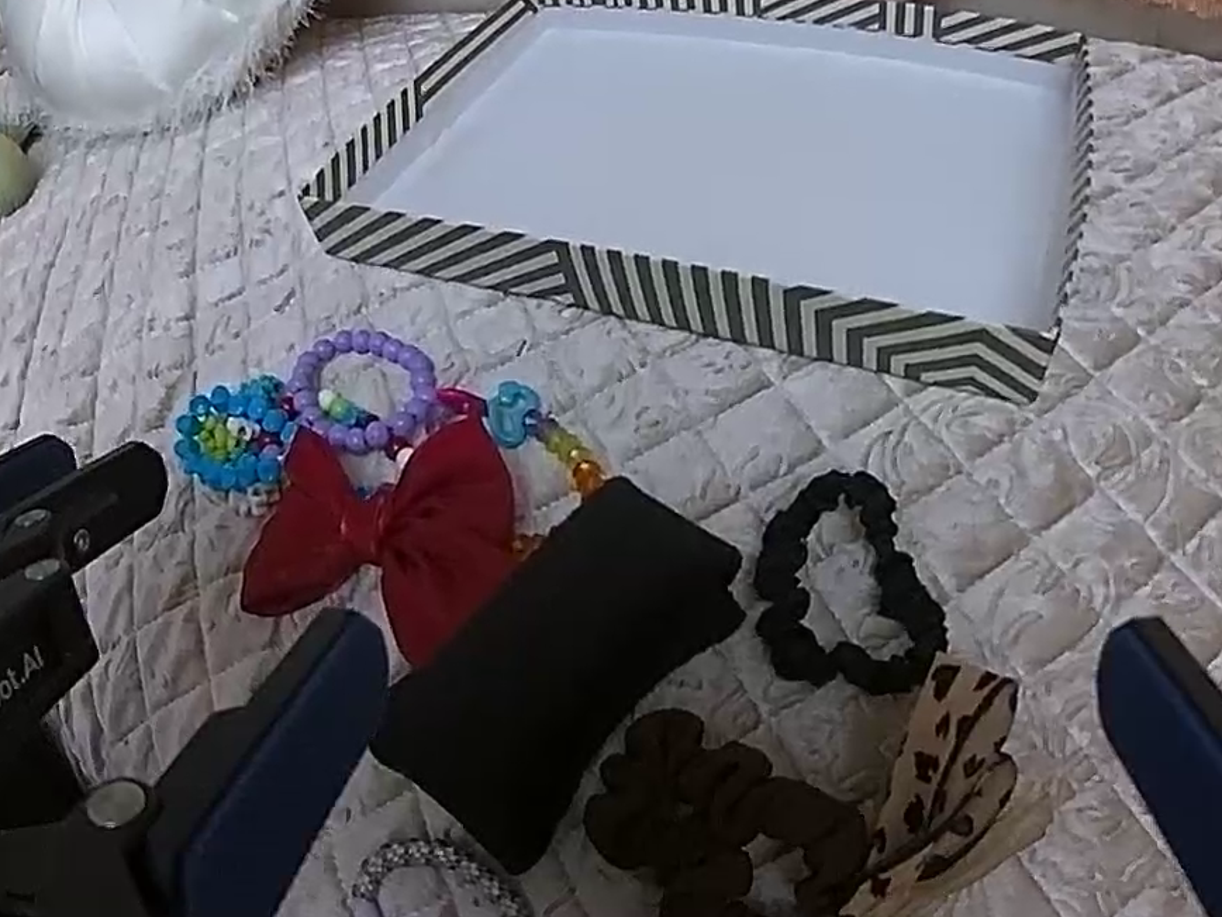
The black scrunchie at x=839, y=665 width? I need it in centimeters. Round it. Around 5 cm across.
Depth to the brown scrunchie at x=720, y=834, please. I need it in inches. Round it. Its depth is about 7 in.
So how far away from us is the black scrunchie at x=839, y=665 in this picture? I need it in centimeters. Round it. It's roughly 22 cm from the lens.
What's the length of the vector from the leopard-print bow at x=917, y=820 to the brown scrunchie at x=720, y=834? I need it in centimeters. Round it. Straight line: 5 cm.
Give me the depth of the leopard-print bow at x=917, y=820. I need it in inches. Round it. That's 7 in.
